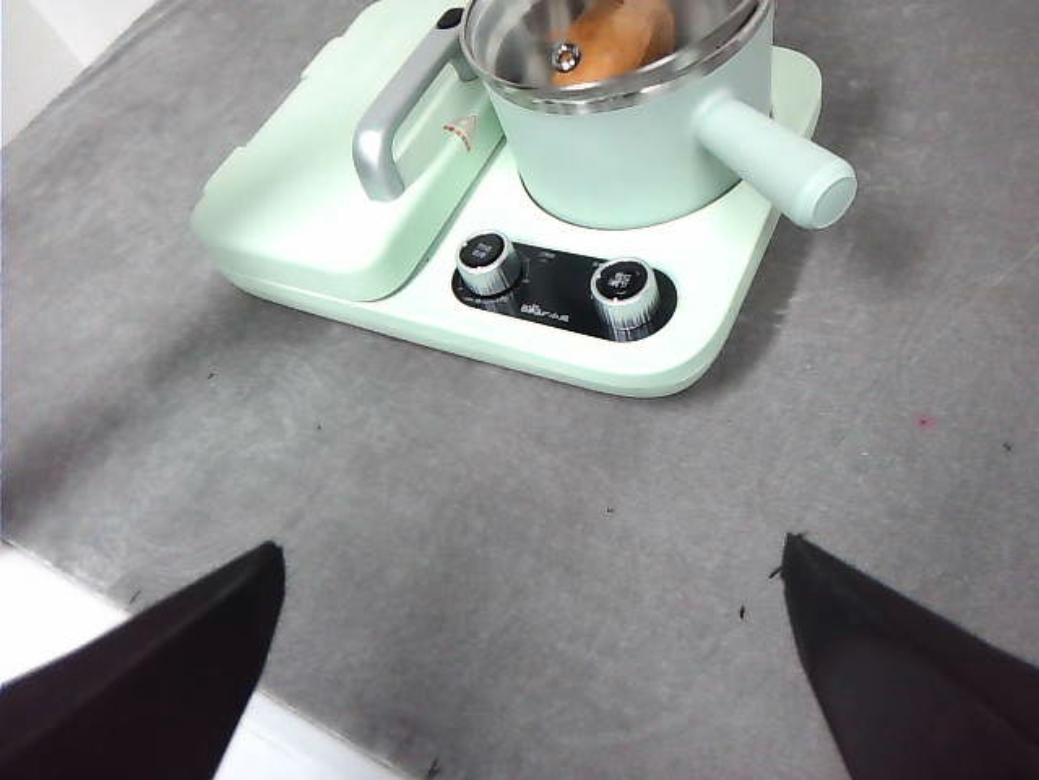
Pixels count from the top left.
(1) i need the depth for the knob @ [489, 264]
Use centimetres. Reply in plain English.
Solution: In camera coordinates, the knob @ [489, 264] has a depth of 41cm.
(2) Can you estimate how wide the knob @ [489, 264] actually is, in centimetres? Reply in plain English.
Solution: The knob @ [489, 264] has a width of 3cm.
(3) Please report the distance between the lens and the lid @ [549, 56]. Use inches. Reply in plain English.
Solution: The distance from the camera to the lid @ [549, 56] is 16in.
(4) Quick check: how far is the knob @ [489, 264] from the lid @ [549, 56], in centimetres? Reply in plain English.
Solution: The estimated distance from the lid @ [549, 56] to the knob @ [489, 264] is 12cm.
